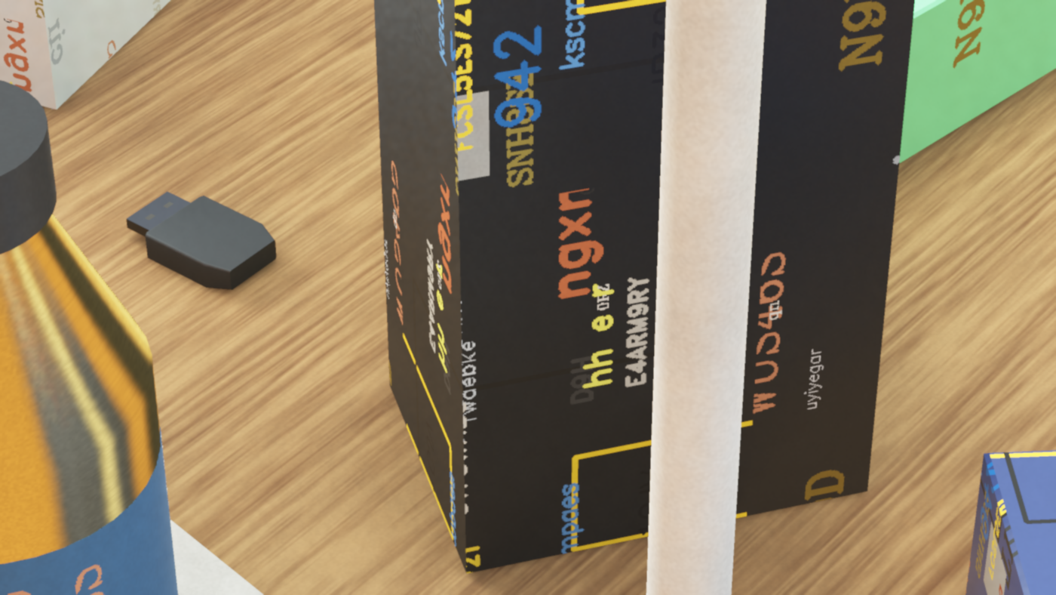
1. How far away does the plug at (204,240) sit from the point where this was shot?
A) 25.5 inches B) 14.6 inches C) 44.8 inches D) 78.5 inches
A)
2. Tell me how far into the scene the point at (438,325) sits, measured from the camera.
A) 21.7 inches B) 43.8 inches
A)
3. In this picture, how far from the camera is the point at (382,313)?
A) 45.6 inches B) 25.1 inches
B)
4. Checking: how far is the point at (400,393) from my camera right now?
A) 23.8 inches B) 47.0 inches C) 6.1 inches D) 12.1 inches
A)
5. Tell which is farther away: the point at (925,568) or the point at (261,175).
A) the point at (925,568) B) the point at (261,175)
B)
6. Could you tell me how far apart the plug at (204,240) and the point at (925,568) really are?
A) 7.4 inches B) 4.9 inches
A)
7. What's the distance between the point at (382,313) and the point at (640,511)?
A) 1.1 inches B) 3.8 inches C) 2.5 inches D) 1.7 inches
B)
